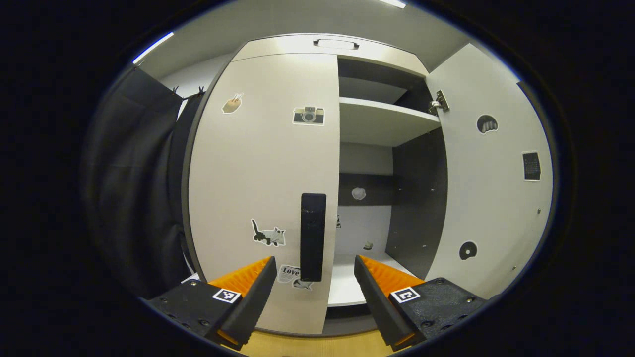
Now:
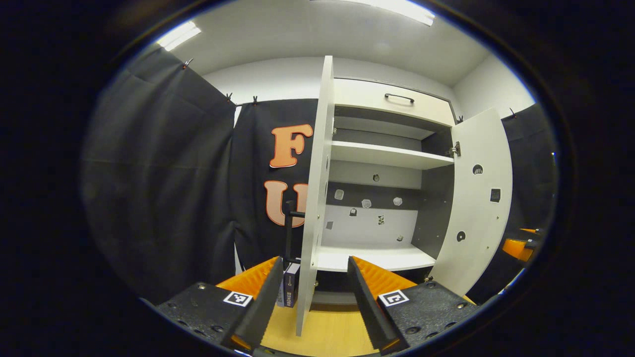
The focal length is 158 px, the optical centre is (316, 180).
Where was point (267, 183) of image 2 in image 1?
hidden
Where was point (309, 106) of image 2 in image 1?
hidden
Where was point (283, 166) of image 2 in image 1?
hidden
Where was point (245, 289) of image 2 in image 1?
on the gripper
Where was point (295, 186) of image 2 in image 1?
hidden
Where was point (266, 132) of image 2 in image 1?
hidden
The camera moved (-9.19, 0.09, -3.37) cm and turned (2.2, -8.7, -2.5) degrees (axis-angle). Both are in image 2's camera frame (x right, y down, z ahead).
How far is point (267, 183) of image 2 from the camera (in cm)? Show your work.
In image 1: hidden, so can't triangulate
Estimated depth ≈ 42.9 cm
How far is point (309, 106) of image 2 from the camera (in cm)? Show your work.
In image 1: hidden, so can't triangulate
Estimated depth ≈ 43.6 cm
